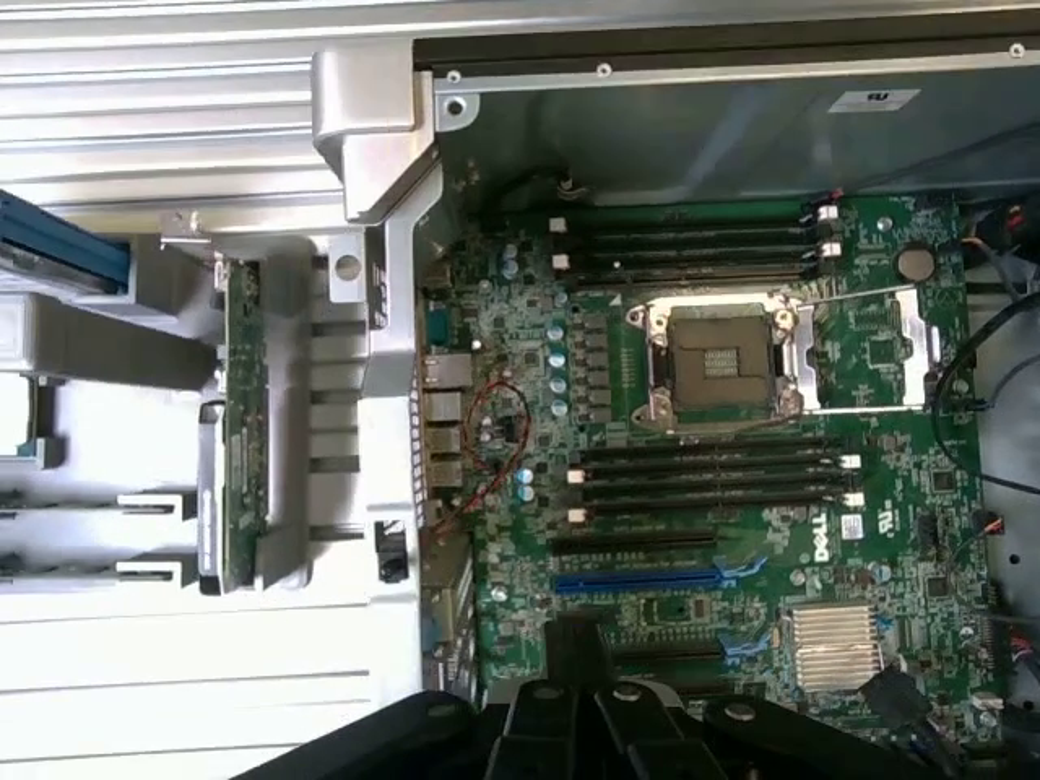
[request] How much jaw opening does the processor chip at 720,356 require?
[reply] 56 mm
[request] What is the distance between the camera and the motherboard at 684,450?
[reply] 355 mm
[request] distance from the motherboard at 684,450 to the processor chip at 720,356?
[reply] 57 mm
